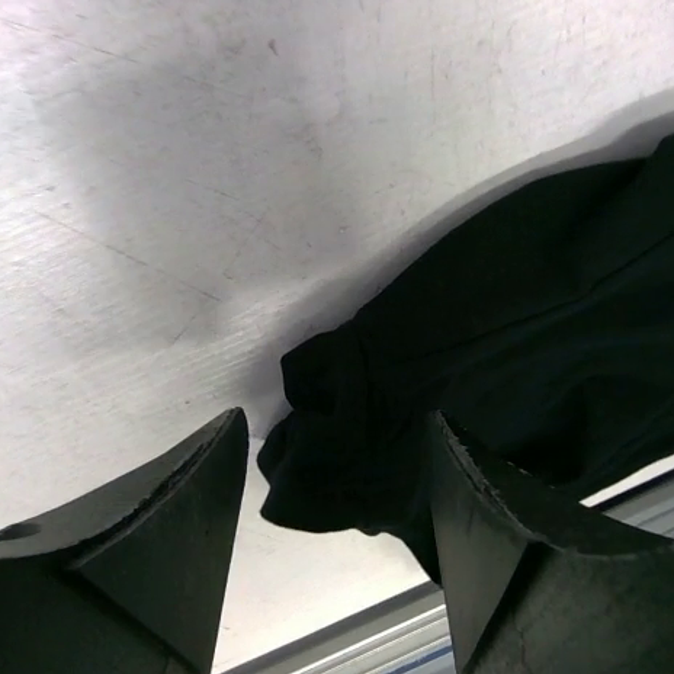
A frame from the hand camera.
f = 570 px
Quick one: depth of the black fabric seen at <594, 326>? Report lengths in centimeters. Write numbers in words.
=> Nineteen centimetres.
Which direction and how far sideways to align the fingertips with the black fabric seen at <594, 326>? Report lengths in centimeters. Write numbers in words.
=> Right: eight centimetres.
